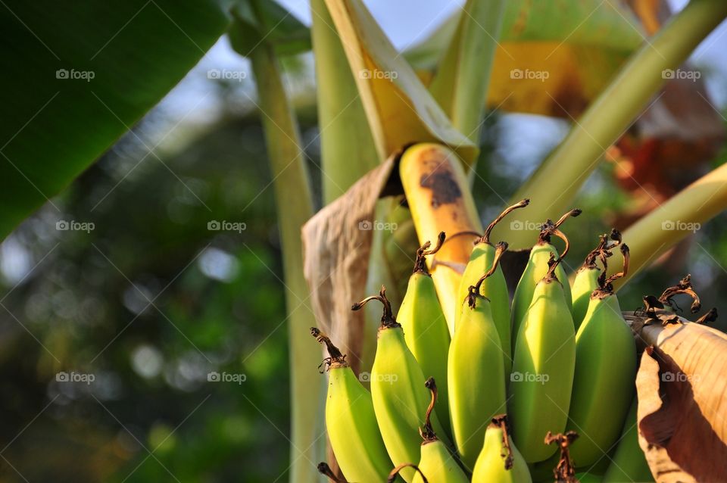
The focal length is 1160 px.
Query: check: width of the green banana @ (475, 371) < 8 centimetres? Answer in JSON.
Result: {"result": true}
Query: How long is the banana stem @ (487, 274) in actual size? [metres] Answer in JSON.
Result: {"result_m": 0.044}
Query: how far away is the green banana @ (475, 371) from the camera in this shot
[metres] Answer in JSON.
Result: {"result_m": 0.693}
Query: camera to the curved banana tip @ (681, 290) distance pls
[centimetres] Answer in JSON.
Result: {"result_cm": 72.1}
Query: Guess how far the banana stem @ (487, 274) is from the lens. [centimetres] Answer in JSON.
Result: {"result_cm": 70.1}
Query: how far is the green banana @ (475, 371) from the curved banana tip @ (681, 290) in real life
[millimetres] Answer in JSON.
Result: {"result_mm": 142}
